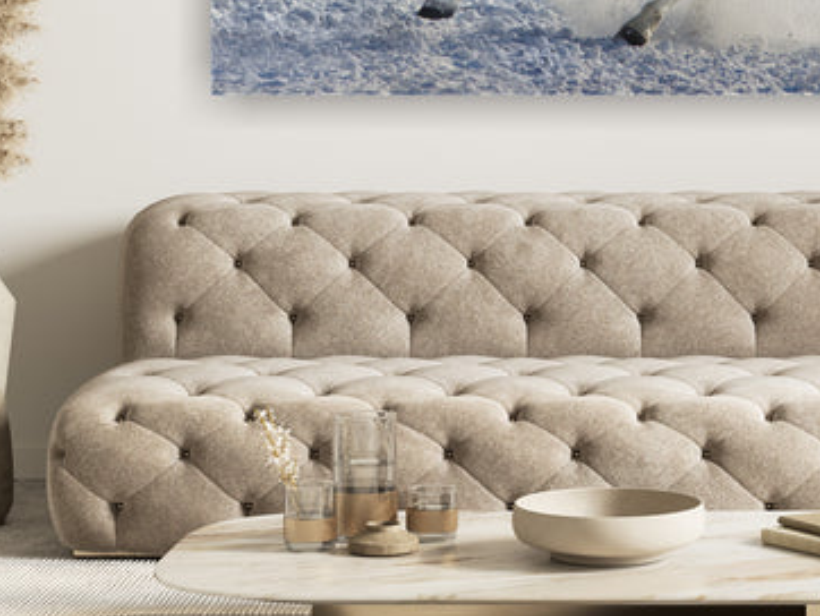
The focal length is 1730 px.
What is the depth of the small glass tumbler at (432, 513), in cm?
260.5
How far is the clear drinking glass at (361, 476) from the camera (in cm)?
258.6
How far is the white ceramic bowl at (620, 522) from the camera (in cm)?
248.4
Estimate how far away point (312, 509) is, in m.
2.598
